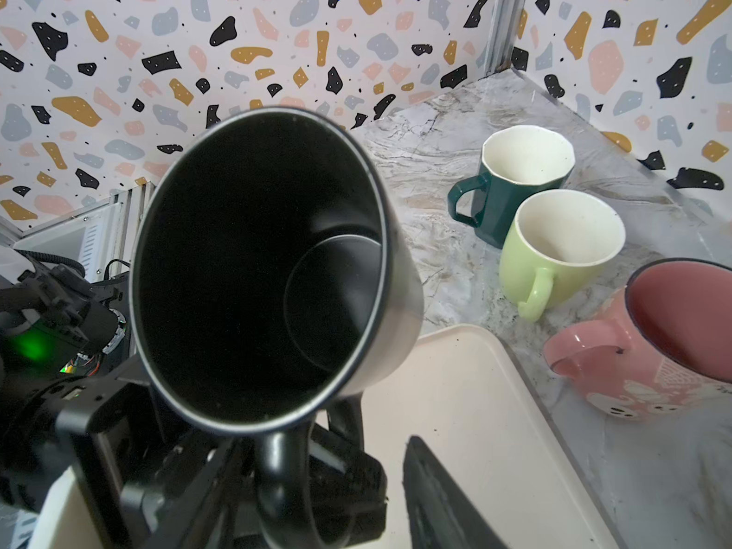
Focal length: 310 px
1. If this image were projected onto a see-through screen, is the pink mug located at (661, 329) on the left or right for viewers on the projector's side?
Right.
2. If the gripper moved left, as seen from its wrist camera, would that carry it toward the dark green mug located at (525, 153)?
No.
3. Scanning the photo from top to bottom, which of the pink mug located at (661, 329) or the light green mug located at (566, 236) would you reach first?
The light green mug.
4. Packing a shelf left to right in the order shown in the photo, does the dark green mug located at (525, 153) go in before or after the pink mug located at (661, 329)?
Before.
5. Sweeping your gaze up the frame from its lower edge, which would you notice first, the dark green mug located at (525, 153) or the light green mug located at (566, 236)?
The light green mug.
